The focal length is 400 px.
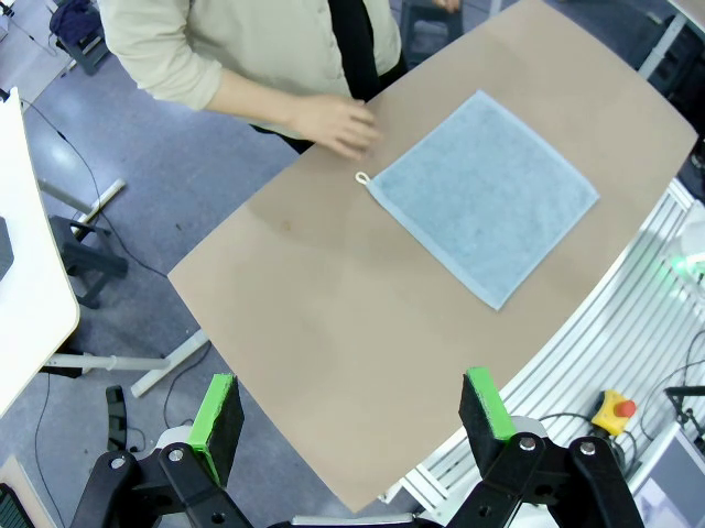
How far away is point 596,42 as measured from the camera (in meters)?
0.793

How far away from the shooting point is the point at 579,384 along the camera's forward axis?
759mm

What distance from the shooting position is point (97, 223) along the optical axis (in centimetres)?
189.1

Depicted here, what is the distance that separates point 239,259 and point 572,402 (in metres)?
0.770

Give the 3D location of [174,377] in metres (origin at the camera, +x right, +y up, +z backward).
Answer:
(-0.808, -0.486, -1.666)

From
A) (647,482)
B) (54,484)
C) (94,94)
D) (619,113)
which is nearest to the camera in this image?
(647,482)

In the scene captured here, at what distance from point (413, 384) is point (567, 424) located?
1.295ft

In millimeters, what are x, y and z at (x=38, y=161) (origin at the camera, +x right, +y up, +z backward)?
(-2199, 777, -2111)

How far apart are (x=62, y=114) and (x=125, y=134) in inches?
32.39

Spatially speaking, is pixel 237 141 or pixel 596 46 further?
pixel 237 141

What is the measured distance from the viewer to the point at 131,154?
1.962 metres

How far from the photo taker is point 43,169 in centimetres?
207.9

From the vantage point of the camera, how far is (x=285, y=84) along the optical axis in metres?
0.713

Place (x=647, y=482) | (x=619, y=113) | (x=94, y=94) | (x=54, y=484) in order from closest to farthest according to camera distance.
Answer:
(x=647, y=482) < (x=619, y=113) < (x=54, y=484) < (x=94, y=94)

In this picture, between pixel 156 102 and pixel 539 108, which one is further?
pixel 156 102

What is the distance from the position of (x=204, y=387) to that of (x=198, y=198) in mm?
895

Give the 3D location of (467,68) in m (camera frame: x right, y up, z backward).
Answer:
(0.266, 0.466, -0.809)

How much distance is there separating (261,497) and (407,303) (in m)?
1.302

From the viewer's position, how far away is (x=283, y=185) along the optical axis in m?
0.790

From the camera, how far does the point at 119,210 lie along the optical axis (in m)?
1.886

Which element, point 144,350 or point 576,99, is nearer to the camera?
point 576,99

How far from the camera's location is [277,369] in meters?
0.709

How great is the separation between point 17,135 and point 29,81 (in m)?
2.471
